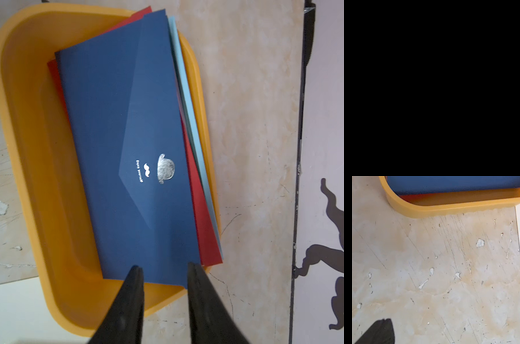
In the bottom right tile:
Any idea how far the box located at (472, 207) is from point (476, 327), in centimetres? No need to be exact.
About 15 cm
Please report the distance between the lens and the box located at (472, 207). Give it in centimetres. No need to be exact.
About 26 cm
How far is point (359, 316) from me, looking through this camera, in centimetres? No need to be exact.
About 28 cm
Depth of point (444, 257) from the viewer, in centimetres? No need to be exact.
About 31 cm
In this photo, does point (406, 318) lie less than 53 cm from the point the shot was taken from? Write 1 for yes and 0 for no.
1
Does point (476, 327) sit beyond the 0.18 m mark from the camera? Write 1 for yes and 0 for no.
1
